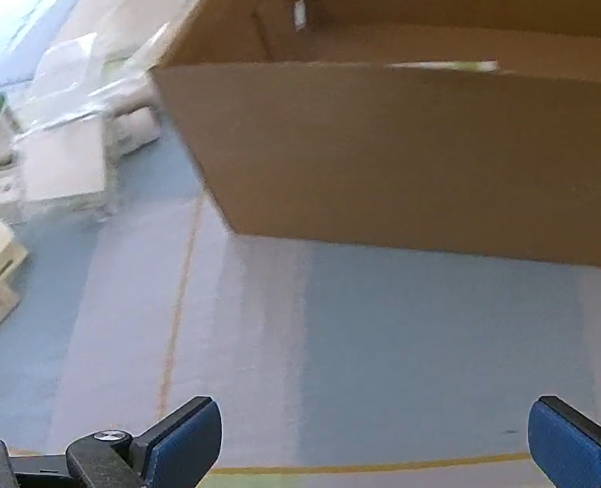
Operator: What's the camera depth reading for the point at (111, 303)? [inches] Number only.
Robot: 13.4
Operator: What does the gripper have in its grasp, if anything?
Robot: Nothing; there's nothing between its fingers but a view of the cloth.
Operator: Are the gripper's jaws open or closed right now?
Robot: The gripper is open, with its two jaws spread wide apart.
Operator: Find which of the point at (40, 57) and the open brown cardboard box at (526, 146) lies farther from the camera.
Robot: point at (40, 57)
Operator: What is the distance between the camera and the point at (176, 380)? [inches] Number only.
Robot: 11.9
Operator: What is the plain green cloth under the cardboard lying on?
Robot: The cloth isn't plain green; it's mostly pale blue and whitish with orange lines, and what's beneath it can't be seen.
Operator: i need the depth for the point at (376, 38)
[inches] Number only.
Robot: 16.7
